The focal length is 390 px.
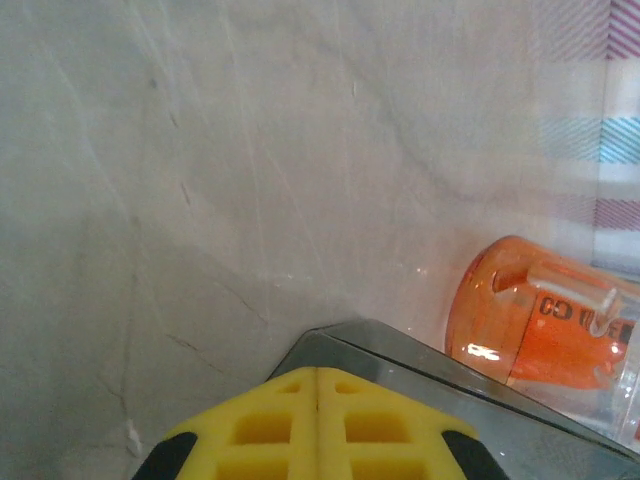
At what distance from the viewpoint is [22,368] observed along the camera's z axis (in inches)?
2.72

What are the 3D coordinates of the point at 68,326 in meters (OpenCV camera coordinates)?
(-0.046, 0.016, 0.073)

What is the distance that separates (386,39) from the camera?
128 millimetres

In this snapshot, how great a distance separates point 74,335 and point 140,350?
0.015 m

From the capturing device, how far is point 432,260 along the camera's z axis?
19.4cm

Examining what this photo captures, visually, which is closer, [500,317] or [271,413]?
[271,413]

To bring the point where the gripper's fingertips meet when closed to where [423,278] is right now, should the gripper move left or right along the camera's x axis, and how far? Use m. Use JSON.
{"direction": "right", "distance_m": 0.052}

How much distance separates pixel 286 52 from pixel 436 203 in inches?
4.37

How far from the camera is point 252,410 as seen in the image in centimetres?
7.0

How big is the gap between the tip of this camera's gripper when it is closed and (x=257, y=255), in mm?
38

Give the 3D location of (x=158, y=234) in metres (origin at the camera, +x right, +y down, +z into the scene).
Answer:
(-0.033, -0.001, 0.083)

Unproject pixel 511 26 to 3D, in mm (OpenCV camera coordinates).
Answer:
(105, -114, 207)

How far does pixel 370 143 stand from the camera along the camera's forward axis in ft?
0.438

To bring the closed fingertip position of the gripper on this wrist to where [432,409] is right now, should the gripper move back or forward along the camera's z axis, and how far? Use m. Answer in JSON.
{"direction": "back", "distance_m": 0.023}

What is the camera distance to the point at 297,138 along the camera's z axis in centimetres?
10.8

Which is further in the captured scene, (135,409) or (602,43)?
(602,43)

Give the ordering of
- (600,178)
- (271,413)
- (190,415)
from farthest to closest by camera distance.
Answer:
1. (600,178)
2. (190,415)
3. (271,413)

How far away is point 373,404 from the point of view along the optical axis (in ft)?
0.234

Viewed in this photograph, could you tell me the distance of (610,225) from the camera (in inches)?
26.41

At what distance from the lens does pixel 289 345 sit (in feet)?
0.408

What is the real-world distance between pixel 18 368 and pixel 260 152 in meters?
0.067

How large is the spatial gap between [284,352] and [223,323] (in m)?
0.029

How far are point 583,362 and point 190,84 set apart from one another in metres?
0.207

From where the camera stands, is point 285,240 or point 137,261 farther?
point 285,240

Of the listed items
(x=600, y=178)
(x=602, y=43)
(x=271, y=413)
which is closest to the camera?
(x=271, y=413)

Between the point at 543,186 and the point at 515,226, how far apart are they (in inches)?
2.80

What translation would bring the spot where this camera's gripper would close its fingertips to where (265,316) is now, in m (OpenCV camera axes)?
(-0.015, -0.014, 0.020)
